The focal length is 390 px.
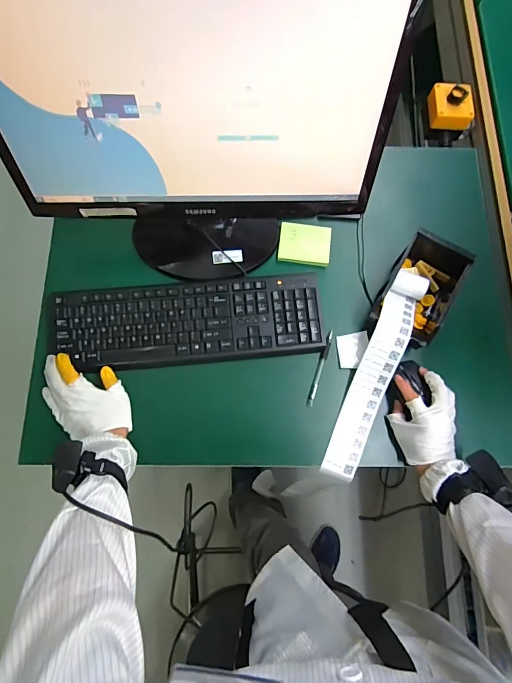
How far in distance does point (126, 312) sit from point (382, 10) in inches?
18.93

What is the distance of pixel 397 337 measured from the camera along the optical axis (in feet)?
1.89

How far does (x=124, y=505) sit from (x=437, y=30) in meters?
1.05

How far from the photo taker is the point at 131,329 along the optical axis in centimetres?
59.6

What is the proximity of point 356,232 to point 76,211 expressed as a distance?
442 millimetres

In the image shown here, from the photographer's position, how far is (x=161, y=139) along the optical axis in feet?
1.57

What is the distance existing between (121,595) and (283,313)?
0.41 m

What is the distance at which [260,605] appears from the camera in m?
0.59

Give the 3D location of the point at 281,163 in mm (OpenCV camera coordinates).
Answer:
(33, -234, 510)

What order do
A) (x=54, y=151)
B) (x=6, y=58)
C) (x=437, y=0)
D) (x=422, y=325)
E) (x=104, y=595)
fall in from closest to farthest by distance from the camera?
1. (x=104, y=595)
2. (x=6, y=58)
3. (x=54, y=151)
4. (x=422, y=325)
5. (x=437, y=0)

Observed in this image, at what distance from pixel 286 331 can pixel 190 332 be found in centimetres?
15.0

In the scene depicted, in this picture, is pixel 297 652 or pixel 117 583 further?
pixel 297 652

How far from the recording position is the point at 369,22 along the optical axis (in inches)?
15.39

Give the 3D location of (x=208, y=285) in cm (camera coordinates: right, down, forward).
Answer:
(-7.5, -8.9, 61.7)

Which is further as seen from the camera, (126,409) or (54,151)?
(126,409)

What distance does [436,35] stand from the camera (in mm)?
820

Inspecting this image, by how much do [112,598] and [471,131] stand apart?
2.804 ft

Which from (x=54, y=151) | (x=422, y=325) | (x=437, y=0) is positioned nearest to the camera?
(x=54, y=151)

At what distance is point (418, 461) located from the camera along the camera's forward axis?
0.55 metres

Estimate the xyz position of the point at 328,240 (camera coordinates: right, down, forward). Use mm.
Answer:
(122, -169, 651)

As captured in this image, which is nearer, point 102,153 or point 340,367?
point 102,153

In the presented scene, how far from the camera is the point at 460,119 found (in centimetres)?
65.6

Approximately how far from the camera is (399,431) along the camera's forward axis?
0.56 meters
